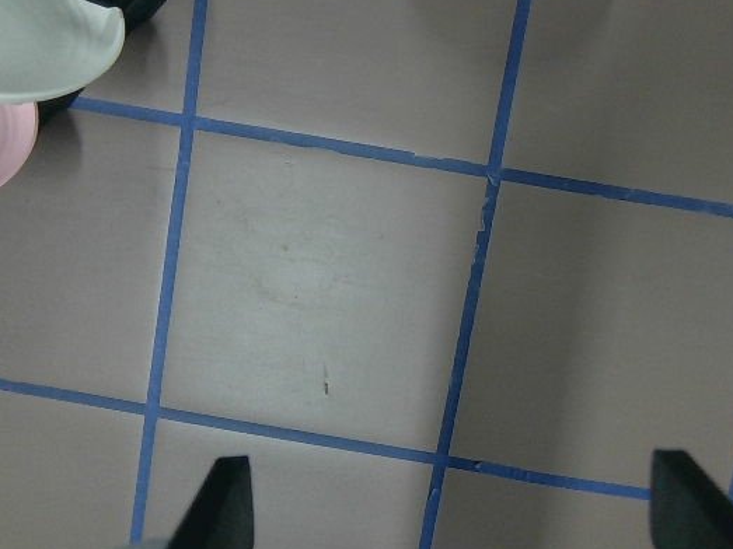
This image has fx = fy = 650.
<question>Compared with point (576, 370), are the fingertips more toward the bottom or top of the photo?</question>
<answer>Bottom</answer>
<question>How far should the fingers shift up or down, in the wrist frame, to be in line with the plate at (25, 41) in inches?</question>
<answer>Up 6.0 inches</answer>
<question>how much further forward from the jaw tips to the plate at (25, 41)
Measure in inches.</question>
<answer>Roughly 11.3 inches</answer>
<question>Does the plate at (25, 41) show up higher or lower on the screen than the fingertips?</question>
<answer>Higher</answer>
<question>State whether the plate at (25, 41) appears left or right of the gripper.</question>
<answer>Left</answer>
